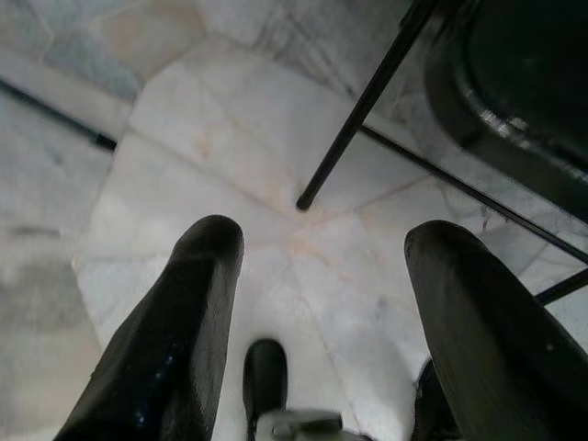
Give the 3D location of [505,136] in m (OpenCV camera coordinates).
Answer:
(0.154, -0.063, 0.277)

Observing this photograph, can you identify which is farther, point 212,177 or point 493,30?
point 212,177

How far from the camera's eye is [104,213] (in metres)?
0.612

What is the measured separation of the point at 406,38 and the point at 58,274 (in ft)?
1.978

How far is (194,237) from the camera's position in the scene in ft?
0.288

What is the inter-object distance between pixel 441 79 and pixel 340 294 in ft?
1.400

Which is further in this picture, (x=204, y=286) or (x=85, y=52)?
(x=85, y=52)

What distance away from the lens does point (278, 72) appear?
0.698m

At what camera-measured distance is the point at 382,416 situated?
618 mm

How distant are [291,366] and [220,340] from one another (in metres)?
0.573

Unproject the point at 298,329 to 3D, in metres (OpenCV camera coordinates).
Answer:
(0.000, 0.181, 0.622)

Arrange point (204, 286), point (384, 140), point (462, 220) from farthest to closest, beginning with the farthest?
point (462, 220) → point (384, 140) → point (204, 286)

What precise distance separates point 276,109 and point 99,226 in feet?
1.192

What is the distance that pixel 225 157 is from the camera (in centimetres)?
65.6

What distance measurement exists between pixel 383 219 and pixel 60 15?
68.1 cm

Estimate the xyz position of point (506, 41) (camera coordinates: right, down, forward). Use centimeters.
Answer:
(16.2, -13.9, 28.9)

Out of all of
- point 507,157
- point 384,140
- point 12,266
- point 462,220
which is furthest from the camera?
point 462,220

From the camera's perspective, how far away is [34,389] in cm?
55.9

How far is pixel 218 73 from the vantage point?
2.233 feet

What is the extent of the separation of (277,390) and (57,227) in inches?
17.09

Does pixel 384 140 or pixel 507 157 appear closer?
pixel 507 157

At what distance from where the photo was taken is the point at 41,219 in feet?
1.957

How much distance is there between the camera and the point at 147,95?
0.655 metres
